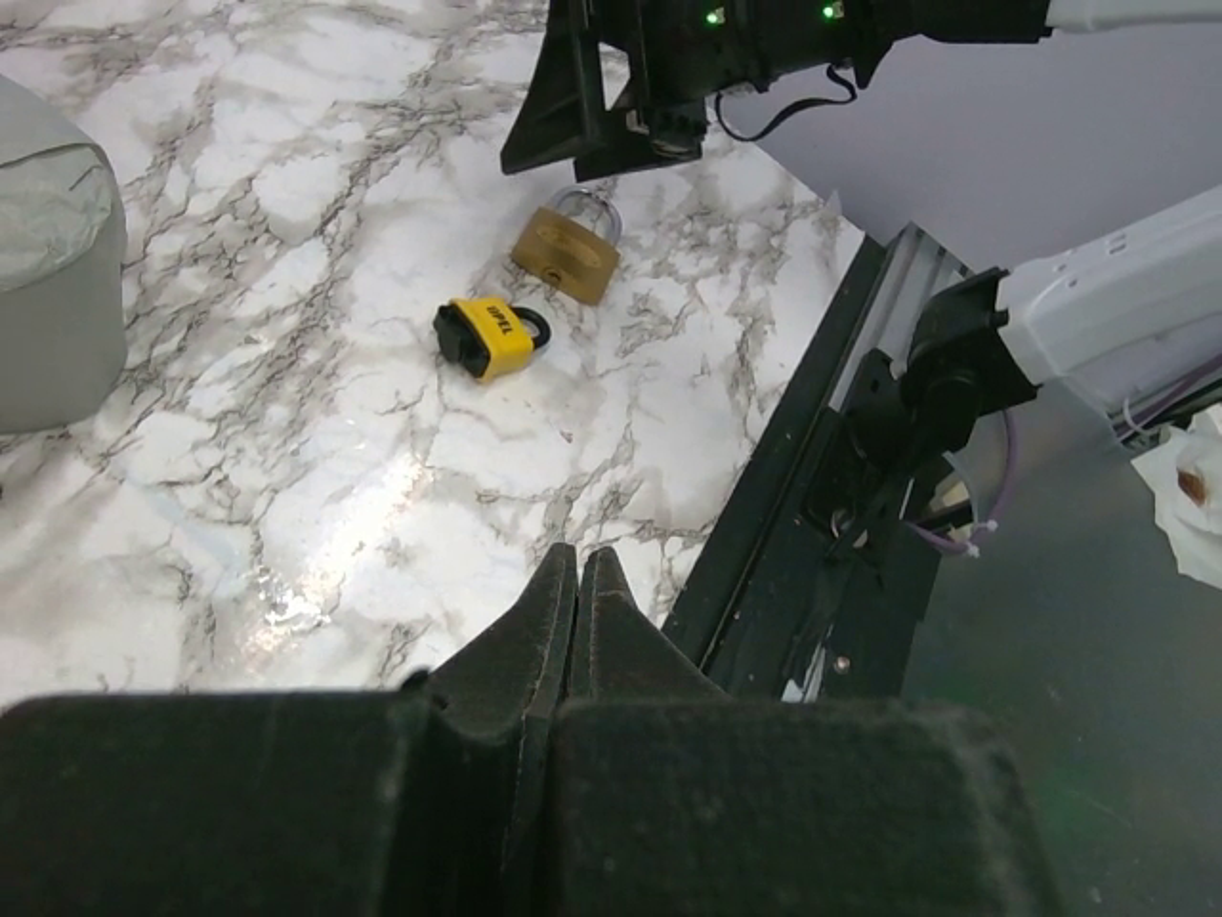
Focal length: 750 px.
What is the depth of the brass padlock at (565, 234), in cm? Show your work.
True span ≈ 6.5 cm
Endpoints: (533, 216), (616, 263)
Apparent span = √((616 − 533)² + (263 − 216)²) = 95 px
Depth = focal length × true span ÷ apparent span = 750 × 6.5 ÷ 95 = 51.3 cm
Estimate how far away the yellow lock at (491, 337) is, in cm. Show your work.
True span ≈ 4.9 cm
Endpoints: (491, 298), (491, 377)
Apparent span = 377 − 298 = 79 px
Depth = focal length × true span ÷ apparent span = 750 × 4.9 ÷ 79 = 46.5 cm
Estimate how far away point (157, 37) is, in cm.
46.4
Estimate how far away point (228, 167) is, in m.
0.44
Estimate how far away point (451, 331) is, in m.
0.43
